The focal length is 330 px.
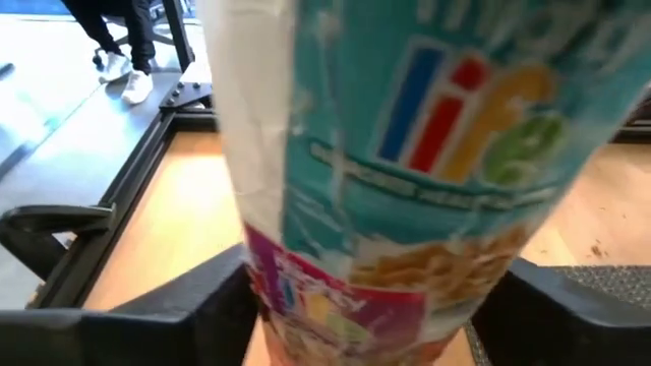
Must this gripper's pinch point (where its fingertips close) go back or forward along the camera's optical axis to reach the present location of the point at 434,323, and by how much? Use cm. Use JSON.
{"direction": "back", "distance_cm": 4.1}

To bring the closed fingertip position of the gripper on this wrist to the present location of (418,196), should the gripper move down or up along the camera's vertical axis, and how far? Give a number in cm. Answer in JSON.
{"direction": "up", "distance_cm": 1.7}

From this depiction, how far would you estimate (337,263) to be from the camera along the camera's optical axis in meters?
0.060

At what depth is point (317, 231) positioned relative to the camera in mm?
57

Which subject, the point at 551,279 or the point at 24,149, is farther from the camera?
the point at 24,149

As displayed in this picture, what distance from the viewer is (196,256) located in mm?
262

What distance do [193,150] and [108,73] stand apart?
89.87 inches

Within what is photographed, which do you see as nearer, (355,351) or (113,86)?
(355,351)

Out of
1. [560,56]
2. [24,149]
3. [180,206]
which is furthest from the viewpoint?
[24,149]

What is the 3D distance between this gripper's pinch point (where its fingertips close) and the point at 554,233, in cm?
26.7

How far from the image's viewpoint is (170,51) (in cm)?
239.5

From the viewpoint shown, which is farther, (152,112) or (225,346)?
(152,112)

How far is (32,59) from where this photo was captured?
7.703 feet

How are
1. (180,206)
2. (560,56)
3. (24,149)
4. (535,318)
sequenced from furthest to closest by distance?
(24,149), (180,206), (535,318), (560,56)

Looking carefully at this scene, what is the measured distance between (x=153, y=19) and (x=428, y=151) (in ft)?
8.038

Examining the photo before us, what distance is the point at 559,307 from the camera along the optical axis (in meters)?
0.060

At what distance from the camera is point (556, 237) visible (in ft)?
0.950

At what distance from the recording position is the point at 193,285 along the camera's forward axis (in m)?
0.068

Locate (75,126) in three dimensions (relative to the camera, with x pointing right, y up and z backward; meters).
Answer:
(-1.425, 0.338, -1.835)

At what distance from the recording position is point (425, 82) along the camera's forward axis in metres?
0.042

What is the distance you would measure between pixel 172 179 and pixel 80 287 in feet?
0.399

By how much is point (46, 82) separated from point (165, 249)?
2.645m

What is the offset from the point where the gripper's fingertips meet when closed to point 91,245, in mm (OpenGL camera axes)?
(-193, -26, -141)

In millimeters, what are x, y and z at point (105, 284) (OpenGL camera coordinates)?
(-165, -72, -241)

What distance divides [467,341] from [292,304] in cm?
20.1

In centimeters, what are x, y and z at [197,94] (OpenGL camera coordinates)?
(-15.8, 11.2, -39.7)
